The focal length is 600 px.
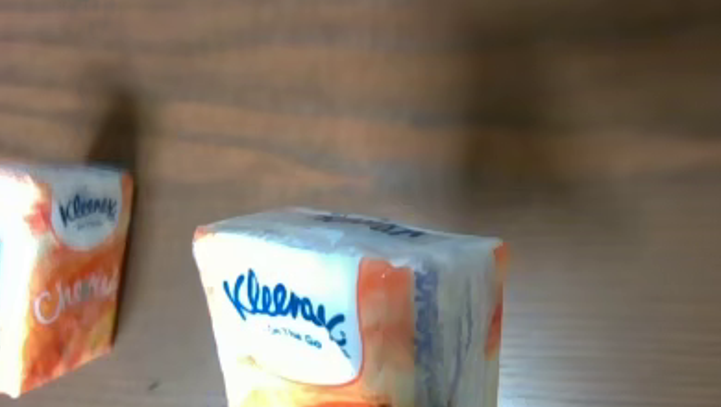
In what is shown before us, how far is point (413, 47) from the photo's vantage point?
21.2 centimetres

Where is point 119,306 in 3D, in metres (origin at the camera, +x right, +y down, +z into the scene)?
(-0.097, 0.042, 0.249)

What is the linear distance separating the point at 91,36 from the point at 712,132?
0.229 m

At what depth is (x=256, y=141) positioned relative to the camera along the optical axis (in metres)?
0.229

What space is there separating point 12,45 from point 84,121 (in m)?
0.044

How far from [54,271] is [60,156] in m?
0.066

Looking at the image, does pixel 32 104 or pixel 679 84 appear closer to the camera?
pixel 679 84

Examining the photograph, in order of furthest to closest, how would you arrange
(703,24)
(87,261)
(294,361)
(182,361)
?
1. (182,361)
2. (87,261)
3. (703,24)
4. (294,361)

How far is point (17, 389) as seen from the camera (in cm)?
20.1

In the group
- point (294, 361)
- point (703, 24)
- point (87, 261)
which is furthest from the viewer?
point (87, 261)

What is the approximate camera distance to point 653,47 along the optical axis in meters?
0.190

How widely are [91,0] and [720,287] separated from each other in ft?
0.826

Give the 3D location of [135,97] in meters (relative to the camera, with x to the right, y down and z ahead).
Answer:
(-0.086, -0.040, 0.242)

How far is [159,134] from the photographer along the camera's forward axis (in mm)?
240

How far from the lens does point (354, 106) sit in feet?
0.717

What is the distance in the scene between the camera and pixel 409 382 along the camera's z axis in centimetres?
8.4

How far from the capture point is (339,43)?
0.719 feet

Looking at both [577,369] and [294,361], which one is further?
[577,369]

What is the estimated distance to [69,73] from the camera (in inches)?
9.82

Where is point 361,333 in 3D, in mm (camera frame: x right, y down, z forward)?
(0, 19, 86)

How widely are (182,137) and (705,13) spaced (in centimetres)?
18.8

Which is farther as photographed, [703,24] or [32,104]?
[32,104]

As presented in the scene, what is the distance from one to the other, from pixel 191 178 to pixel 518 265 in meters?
0.128
